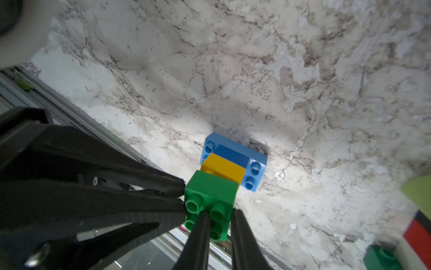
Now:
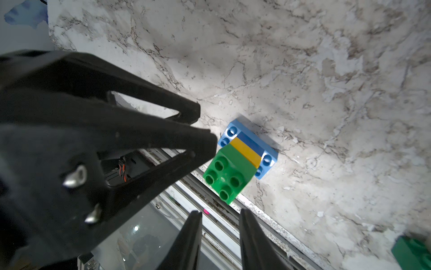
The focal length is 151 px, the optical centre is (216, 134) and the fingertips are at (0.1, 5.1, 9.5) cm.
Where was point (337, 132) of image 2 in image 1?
[302, 143]
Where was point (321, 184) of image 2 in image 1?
[291, 196]
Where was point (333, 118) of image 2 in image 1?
[295, 128]
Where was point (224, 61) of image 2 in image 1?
[183, 71]
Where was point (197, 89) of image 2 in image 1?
[159, 102]
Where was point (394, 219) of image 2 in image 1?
[363, 228]
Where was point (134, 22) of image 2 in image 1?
[87, 32]
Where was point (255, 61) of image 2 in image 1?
[213, 72]
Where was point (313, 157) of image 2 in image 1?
[281, 169]
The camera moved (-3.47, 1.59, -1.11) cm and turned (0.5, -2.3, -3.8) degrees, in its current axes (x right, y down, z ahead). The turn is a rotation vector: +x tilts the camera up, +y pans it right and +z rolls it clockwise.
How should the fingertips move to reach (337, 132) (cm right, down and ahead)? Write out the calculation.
Same point in image 1: (302, 143)
Lens distortion: small
With the camera's turn undone = (302, 143) rotated by (-0.5, 2.3, 3.8) degrees = (309, 151)
Disparity in x = 309 - 337 = -28 px
Pixels from centre = 309 - 216 = 93 px
Depth = (focal length × move right - pixels from centre × move ahead) / disparity = (151 × (-3.47) - 93 × (-1.11)) / (-28) = (-523.97 - (-103.23)) / (-28) = -420.74 / (-28) = 15.0 cm
Right of the camera = (x - centre x) × depth / focal length = (337 - 216) × 15.0 / 151 = 12.0 cm
Down from the camera = (y - centre y) × depth / focal length = (132 - 134) × 15.0 / 151 = -0.2 cm
From the fingertips = (right, down, depth) - fingertips = (12.0, -0.2, 15.0) - (0.1, 5.1, 9.5) = (11.9, -5.3, 5.5) cm
Would the fingertips close on that exact spot? no
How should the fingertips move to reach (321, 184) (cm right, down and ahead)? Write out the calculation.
Same point in image 1: (291, 196)
Lens distortion: small
With the camera's turn undone = (291, 196) rotated by (-0.5, 2.3, 3.8) degrees = (295, 204)
Disparity in x = 295 - 321 = -26 px
Pixels from centre = 295 - 216 = 79 px
Depth = (focal length × move right - pixels from centre × move ahead) / disparity = (151 × (-3.47) - 79 × (-1.11)) / (-26) = (-523.97 - (-87.69)) / (-26) = -436.28 / (-26) = 16.8 cm
Right of the camera ≈ 11.7 cm
Down from the camera ≈ 5.3 cm
From the fingertips = (right, down, depth) - fingertips = (11.7, 5.3, 16.8) - (0.1, 5.1, 9.5) = (11.6, 0.2, 7.3) cm
Would the fingertips close on that exact spot? no
